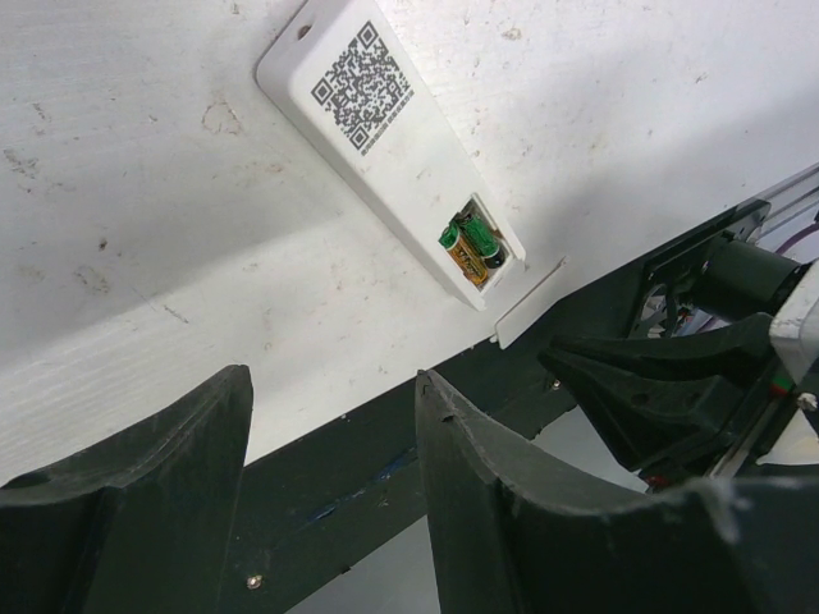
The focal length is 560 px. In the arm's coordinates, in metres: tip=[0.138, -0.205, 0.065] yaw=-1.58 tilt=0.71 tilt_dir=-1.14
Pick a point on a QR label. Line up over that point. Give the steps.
QR label: pixel (364, 90)
Spot straight below the gripper: (231, 284)
Gap right in the image ≈ 0.039 m
Gap up in the image ≈ 0.061 m
Image right, in the arm's axes = (cos(yaw), sin(yaw)) = (cos(-1.58), sin(-1.58)) = (-0.009, -1.000)
Image up, in the arm's axes = (-sin(yaw), cos(yaw)) = (1.000, -0.009)
Move = gap right × image right + gap up × image up = 0.039 × (-0.009, -1.000) + 0.061 × (1.000, -0.009) = (0.061, -0.040) m
Goal = tip + move = (0.138, -0.205) + (0.061, -0.040) = (0.199, -0.245) m
Distance to move = √(0.061² + (-0.040)²) = 0.073 m
Lined up already (within 0.02 m)? 0.073 ≥ 0.02, so no
